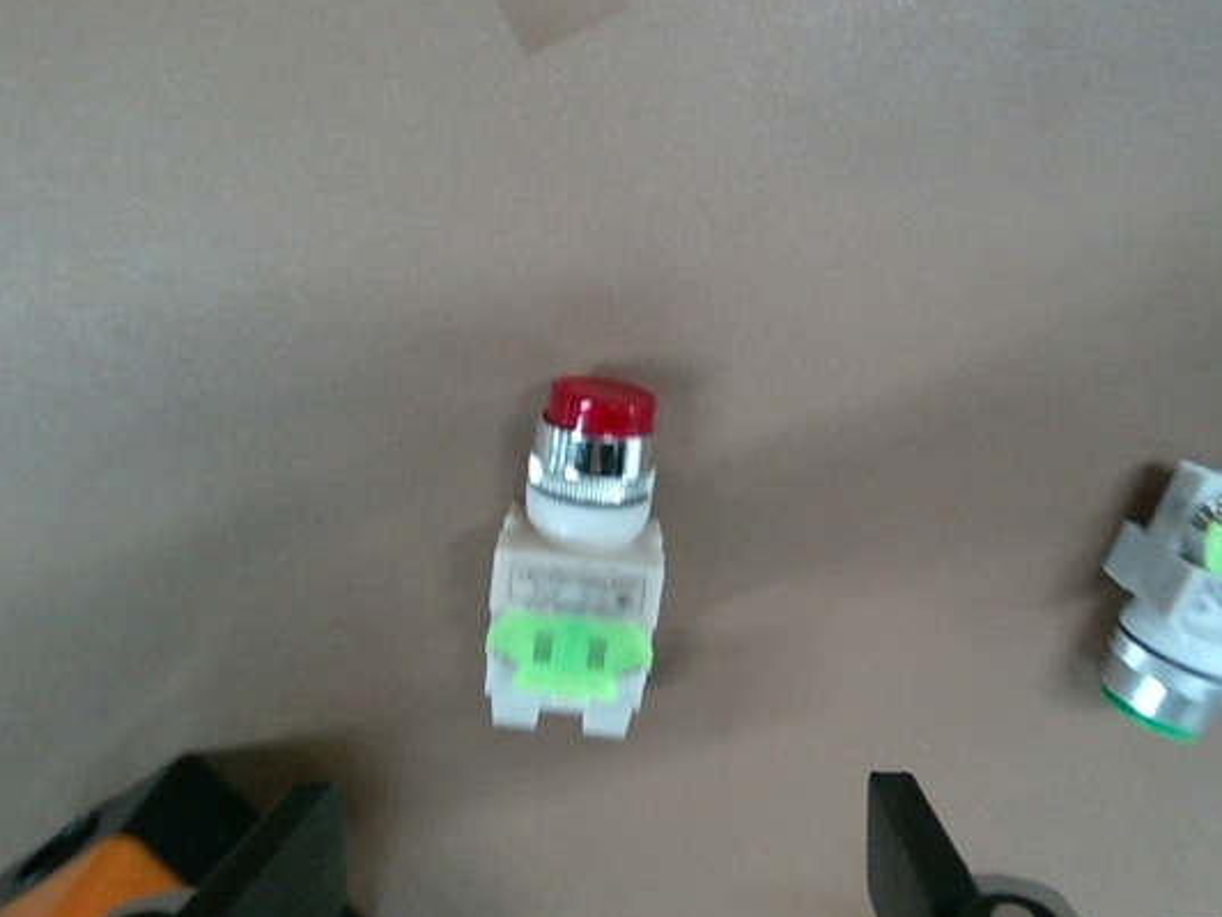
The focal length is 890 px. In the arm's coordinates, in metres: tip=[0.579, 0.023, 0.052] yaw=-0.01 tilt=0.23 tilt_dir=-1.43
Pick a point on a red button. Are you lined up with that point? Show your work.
Red button: pixel (596, 405)
Going straight down, the gripper lands at: (614, 688)
Error right in the image ≈ -0.002 m
Error up in the image ≈ 0.064 m
Image right, in the arm's axes = (cos(yaw), sin(yaw)) = (cos(-0.01), sin(-0.01)) = (1.000, -0.010)
Image up, in the arm's axes = (-sin(yaw), cos(yaw)) = (0.010, 1.000)
Move = error right × image right + error up × image up = -0.002 × (1.000, -0.010) + 0.064 × (0.010, 1.000) = (-0.001, 0.064) m
New position = tip + move = (0.579, 0.023) + (-0.001, 0.064) = (0.578, 0.087) m
Distance to move = √((-0.001)² + 0.064²) = 0.064 m
Lined up (within 0.02 m)? 0.064 ≥ 0.02, so no
